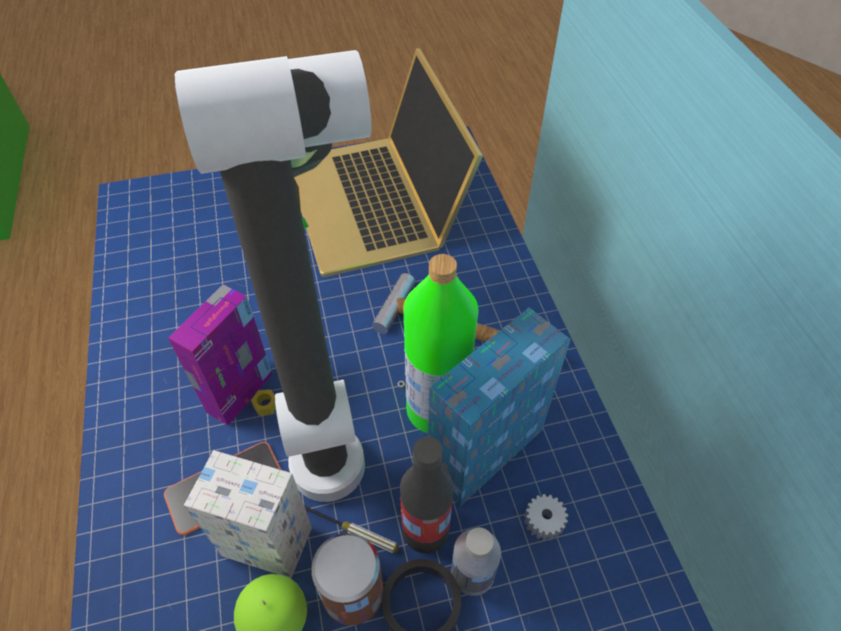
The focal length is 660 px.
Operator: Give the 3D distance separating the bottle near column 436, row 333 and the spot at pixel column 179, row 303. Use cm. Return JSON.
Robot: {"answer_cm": 53.1}
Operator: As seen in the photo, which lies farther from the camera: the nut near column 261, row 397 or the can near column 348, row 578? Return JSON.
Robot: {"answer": "nut"}
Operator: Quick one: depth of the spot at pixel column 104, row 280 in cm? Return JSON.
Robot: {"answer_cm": 110.9}
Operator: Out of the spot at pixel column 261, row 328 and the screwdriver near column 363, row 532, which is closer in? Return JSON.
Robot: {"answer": "screwdriver near column 363, row 532"}
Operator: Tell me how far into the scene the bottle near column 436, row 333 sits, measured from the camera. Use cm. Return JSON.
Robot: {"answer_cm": 74.8}
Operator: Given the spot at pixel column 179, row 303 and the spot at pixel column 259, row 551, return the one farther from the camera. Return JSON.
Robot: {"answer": "spot at pixel column 179, row 303"}
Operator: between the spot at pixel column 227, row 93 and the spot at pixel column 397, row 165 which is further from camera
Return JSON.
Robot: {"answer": "spot at pixel column 397, row 165"}
